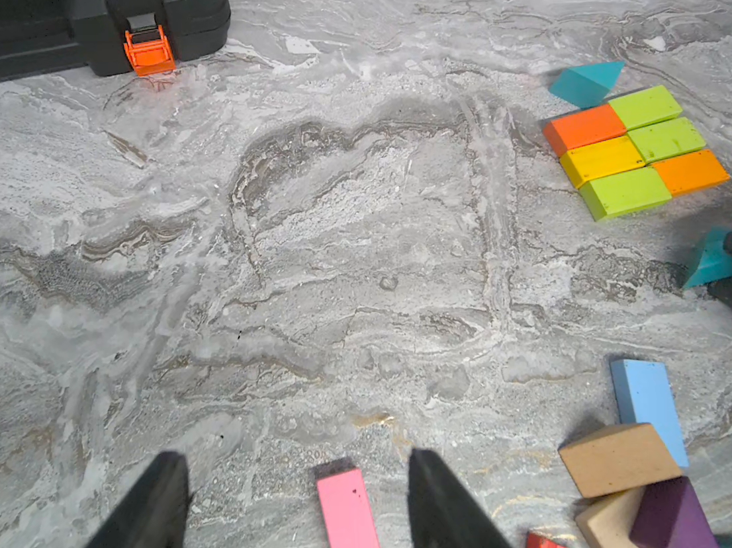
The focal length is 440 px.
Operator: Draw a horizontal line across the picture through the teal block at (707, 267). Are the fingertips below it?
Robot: Yes.
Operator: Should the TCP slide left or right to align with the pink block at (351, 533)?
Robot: The answer is right.
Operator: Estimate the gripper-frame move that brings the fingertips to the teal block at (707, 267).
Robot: It's 30.4 cm right, 8.7 cm down and 21.9 cm forward.
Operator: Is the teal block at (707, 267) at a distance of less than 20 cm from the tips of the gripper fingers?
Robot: no
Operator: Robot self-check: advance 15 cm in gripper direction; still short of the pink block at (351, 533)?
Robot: no
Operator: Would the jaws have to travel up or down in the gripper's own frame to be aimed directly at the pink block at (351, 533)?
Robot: Move down.
